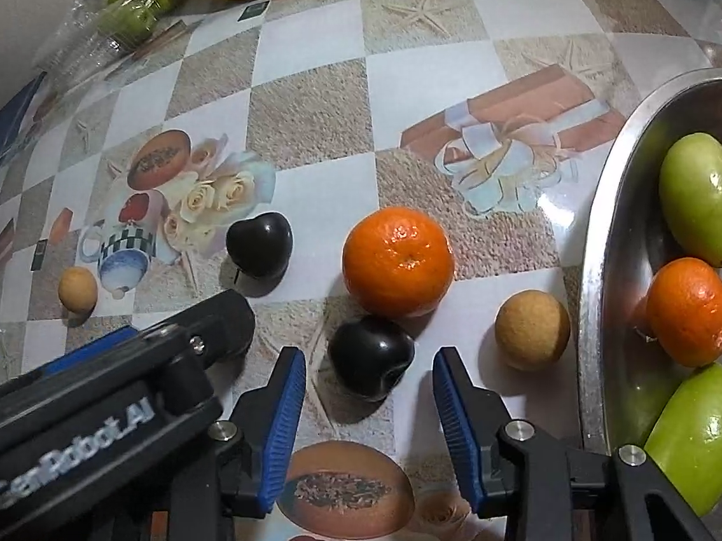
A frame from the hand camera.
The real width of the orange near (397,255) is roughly 35 millimetres.
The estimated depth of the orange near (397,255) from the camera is 117 millimetres.
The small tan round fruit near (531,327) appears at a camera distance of 108 millimetres.
